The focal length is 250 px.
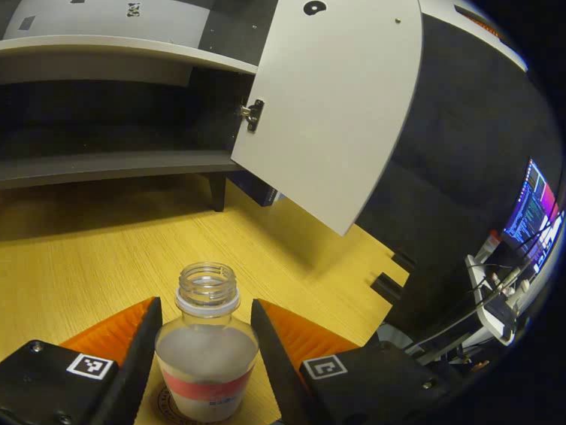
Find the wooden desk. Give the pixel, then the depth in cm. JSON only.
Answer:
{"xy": [66, 265], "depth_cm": 19.0}

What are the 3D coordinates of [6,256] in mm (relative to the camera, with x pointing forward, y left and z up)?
(138, 325, -73)

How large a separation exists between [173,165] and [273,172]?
13.4 centimetres

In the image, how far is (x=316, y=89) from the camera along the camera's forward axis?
25.4 cm

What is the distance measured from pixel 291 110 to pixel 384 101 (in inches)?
4.86

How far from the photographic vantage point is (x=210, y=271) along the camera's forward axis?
0.368 ft

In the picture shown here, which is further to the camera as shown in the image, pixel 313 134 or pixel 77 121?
pixel 77 121

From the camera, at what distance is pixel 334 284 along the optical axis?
36.2 cm

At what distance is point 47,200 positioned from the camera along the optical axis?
248 millimetres

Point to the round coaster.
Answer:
[173,408]

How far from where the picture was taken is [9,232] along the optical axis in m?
0.164

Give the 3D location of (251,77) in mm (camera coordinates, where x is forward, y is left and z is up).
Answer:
(324, 34, 241)

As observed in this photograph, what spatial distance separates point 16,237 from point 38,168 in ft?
0.414

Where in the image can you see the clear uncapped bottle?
(207, 352)

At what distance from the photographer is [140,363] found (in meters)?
0.072

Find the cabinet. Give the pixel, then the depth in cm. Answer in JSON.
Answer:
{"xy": [89, 77], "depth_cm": 27.9}

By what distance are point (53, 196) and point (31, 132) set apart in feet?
0.476

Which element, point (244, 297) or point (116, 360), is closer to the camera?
point (116, 360)

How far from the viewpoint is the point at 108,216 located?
0.291 m

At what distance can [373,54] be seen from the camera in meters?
0.197

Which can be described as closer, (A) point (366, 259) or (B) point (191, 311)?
(B) point (191, 311)
